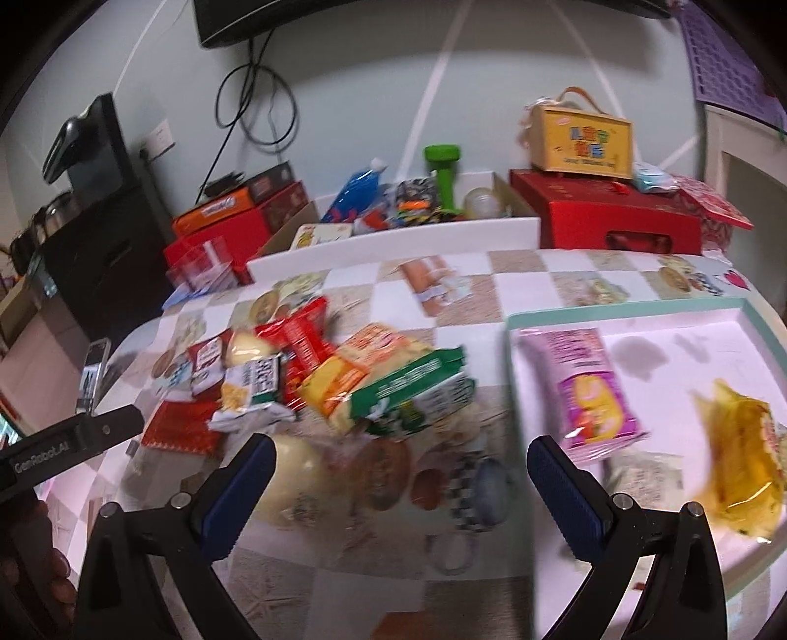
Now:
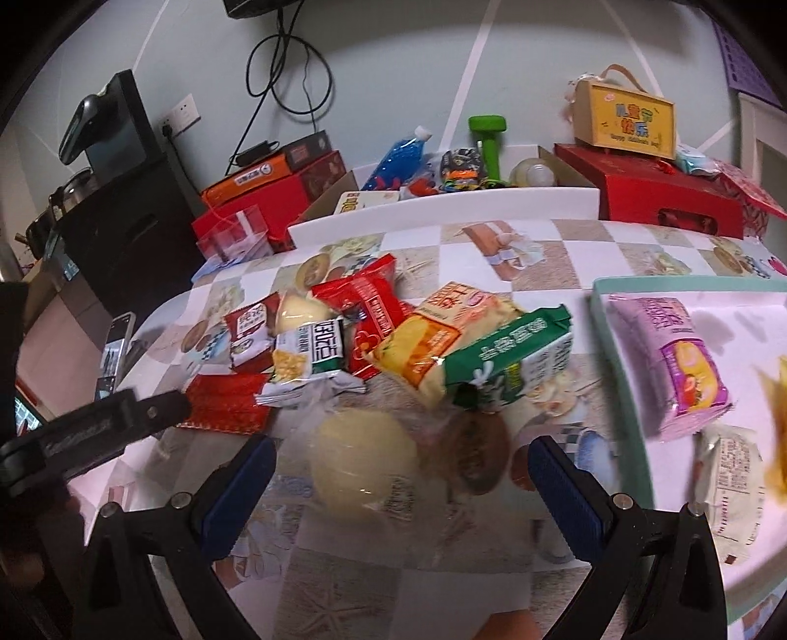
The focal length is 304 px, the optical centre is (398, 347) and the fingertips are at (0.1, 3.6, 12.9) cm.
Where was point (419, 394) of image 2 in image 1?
[330, 425]
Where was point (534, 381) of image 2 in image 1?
[435, 414]
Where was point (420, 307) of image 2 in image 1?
[340, 348]
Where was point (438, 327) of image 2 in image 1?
[350, 366]
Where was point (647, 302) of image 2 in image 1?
[555, 336]
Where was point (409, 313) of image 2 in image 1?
[331, 353]
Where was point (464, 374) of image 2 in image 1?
[363, 409]
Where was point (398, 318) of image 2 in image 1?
[322, 357]
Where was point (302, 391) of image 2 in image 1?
[243, 419]
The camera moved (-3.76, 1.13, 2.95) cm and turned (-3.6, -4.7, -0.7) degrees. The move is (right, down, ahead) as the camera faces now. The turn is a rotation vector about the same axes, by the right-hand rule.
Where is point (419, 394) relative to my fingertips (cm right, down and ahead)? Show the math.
Match in image 1: (330, 425)
Lens distortion: small
With the camera's turn undone = (330, 425) rotated by (3.6, 4.7, 0.7) degrees = (356, 403)
Disparity in x = 356 - 419 = -63 px
Pixels from centre = 356 - 398 = -42 px
Depth = (focal length * move right - pixels from centre * move ahead) / disparity = (304 * (-3.76) - (-42) * 2.95) / (-63) = (-1143.04 - (-123.9)) / (-63) = -1019.14 / (-63) = 16.2 cm
Right of the camera = (x - centre x) * depth / focal length = (419 - 398) * 16.2 / 304 = 1.1 cm
Down from the camera = (y - centre y) * depth / focal length = (394 - 347) * 16.2 / 304 = 2.5 cm
From the fingertips = (right, down, depth) - fingertips = (1.1, 2.5, 16.2) - (0.1, 3.6, 12.9) = (1.0, -1.1, 3.3) cm
Between the fingers? no
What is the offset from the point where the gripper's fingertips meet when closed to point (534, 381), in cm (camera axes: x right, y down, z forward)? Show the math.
Match in image 1: (435, 414)
Lens distortion: too large to triangulate
Depth by eye ≈ 15.7 cm
Right of the camera ≈ 7.6 cm
Down from the camera ≈ 1.9 cm
From the fingertips = (right, down, depth) - fingertips = (7.6, 1.9, 15.7) - (0.1, 3.6, 12.9) = (7.5, -1.7, 2.8) cm
Between the fingers? no
